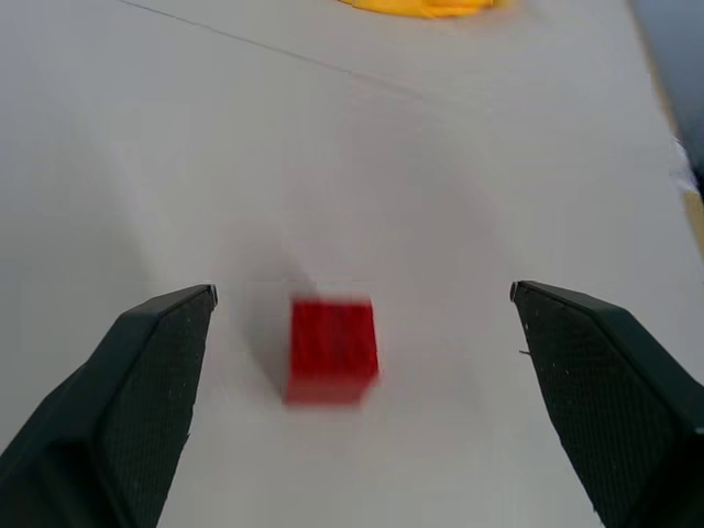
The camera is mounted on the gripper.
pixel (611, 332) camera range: 7.0 cm.
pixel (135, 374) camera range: 6.4 cm.
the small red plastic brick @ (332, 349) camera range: 14.9 cm.
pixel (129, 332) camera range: 7.1 cm.
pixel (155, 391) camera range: 7.0 cm.
